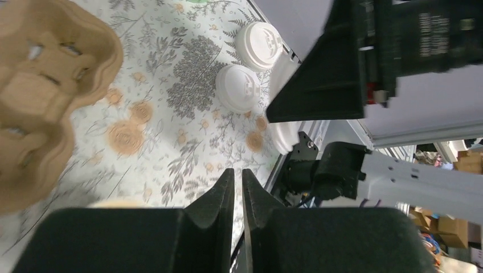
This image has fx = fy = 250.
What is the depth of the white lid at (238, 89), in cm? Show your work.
True size ≈ 8.5 cm
Opposite edges: (238, 65), (238, 112)
Size in the image = 112 - 65 = 47 px
Distance = focal length · true size / size in the image = 250 · 8.5 / 47 = 45.2 cm
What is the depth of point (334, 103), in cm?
18.4
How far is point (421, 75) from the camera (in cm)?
54.8
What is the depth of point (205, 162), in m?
0.384
